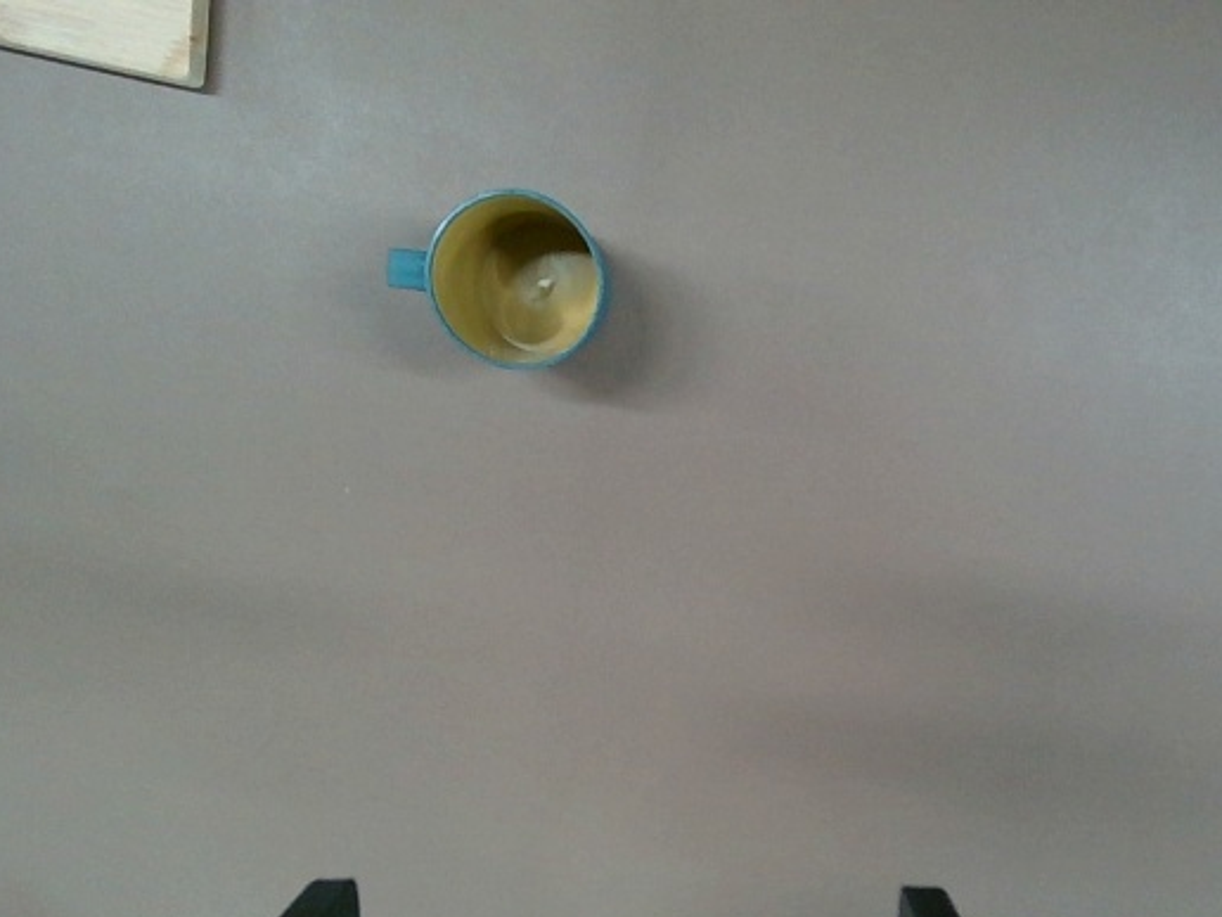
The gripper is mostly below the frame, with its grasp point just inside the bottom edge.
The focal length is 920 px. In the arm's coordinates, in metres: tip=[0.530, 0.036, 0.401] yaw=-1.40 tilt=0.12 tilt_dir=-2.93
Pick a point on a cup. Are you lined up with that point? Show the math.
Cup: at (510, 271)
Spot straight below the gripper: (669, 516)
Offset right in the image ≈ -0.087 m
Offset up in the image ≈ 0.143 m
Image right, in the arm's axes = (cos(yaw), sin(yaw)) = (cos(-1.40), sin(-1.40)) = (0.170, -0.985)
Image up, in the arm's axes = (-sin(yaw), cos(yaw)) = (0.985, 0.170)
Move = offset right * image right + offset up * image up = -0.087 * (0.170, -0.985) + 0.143 * (0.985, 0.170) = (0.126, 0.110) m
New position = tip + move = (0.530, 0.036) + (0.126, 0.110) = (0.656, 0.146) m
Distance to move = sqrt(0.126^2 + 0.110^2) = 0.167 m
Lined up (within 0.02 m)? 0.167 >= 0.02, so no
